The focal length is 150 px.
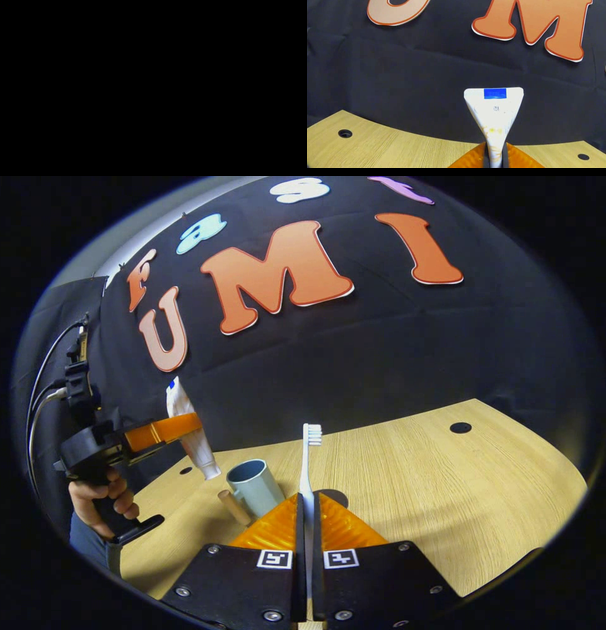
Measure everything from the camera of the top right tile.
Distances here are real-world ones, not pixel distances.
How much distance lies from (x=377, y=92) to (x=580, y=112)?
0.768 metres

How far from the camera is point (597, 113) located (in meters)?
0.406

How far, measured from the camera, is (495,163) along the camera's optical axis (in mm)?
103

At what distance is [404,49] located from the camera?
0.427 m

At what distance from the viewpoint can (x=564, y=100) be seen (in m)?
0.407

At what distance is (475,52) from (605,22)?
1.791 feet

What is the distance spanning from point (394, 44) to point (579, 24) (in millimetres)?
621

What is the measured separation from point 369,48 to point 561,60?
646 millimetres

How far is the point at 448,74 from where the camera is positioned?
435 mm

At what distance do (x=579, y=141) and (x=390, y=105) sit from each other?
0.859 metres

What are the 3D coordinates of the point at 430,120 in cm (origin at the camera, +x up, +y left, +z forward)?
(-14.1, 9.4, 48.9)

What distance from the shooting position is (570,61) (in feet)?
1.224

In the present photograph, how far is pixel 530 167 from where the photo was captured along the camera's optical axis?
0.081 m

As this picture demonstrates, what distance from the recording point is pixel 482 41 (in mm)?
397

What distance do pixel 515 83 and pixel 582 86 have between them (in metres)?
0.269

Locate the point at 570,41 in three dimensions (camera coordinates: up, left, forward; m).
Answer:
(0.159, -0.357, 0.353)

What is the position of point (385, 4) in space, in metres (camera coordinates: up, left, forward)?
(0.295, 0.265, 0.391)

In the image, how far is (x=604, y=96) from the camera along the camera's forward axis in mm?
382
